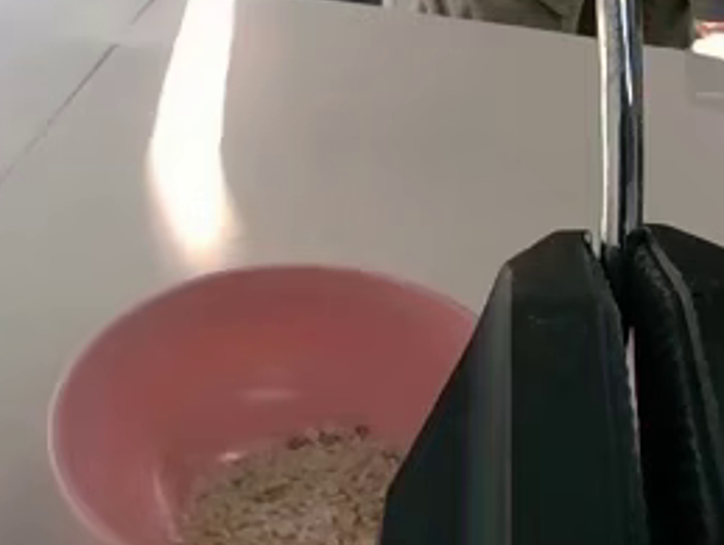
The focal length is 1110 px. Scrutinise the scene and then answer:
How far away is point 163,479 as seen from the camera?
0.33 meters

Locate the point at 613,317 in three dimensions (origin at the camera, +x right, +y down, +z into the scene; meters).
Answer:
(0.018, 0.003, 0.079)

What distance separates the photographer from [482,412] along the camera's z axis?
7.1 cm

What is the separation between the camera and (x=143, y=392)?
1.119 feet

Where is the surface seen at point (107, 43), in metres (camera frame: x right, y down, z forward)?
(-0.146, -0.134, 0.652)

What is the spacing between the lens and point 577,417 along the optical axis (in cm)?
6.8

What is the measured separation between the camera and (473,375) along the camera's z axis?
0.07m

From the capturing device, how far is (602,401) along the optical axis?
70 millimetres

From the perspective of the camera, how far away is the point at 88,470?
0.30m

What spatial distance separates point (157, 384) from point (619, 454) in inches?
11.50

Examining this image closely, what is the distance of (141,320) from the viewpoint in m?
0.35

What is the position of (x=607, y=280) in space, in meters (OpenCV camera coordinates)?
(0.020, 0.001, 0.088)

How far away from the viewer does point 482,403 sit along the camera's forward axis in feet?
0.23
